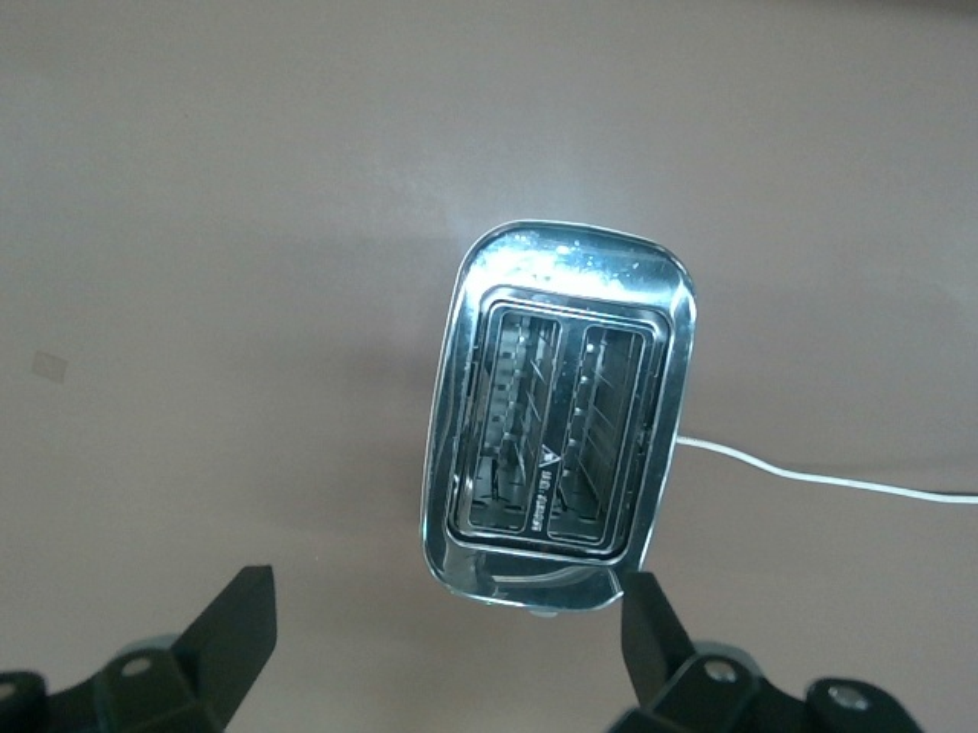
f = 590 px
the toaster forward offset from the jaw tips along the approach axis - 20.9 centimeters.
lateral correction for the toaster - Right 5.4 centimeters.
